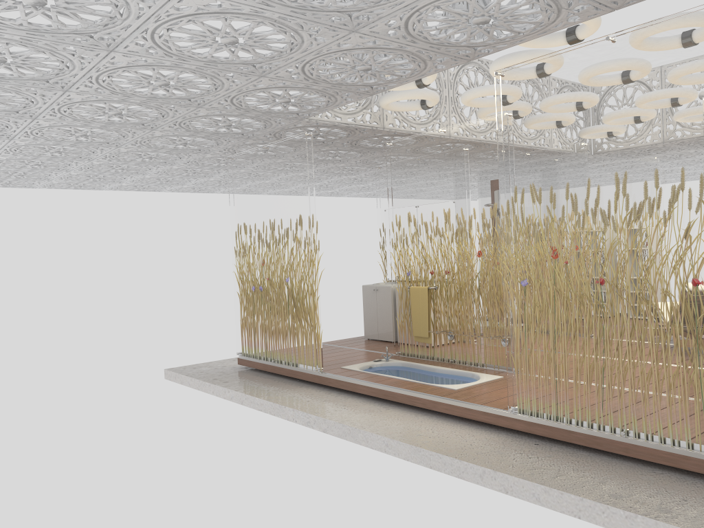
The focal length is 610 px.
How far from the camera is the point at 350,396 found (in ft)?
20.2

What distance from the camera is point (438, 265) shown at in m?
6.84

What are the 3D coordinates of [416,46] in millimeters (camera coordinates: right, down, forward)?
(477, -1615, 4525)

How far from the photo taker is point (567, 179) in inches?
165

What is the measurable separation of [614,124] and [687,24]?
2.20 feet

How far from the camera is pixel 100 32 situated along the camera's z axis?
3.98 m

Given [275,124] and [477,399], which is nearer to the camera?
[477,399]

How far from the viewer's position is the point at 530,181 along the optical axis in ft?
14.5

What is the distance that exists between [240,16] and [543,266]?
2.65 metres

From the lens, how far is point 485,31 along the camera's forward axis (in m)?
4.29

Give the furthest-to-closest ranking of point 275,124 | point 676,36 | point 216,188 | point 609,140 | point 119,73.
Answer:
1. point 216,188
2. point 275,124
3. point 119,73
4. point 609,140
5. point 676,36

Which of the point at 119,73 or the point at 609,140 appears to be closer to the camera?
the point at 609,140

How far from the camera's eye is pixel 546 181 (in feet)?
14.2

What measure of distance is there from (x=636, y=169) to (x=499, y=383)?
258 centimetres

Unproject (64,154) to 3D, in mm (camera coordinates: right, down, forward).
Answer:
(-3909, -1493, 8302)

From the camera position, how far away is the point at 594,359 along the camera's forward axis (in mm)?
4095

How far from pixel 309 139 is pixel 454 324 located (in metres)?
2.56

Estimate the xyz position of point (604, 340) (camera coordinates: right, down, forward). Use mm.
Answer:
(1671, 507, 4033)

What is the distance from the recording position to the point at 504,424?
4722 millimetres

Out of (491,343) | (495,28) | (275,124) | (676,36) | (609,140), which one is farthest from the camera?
(275,124)

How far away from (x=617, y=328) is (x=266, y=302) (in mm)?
4378

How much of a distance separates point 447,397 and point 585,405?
134 centimetres

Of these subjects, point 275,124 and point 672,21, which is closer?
point 672,21
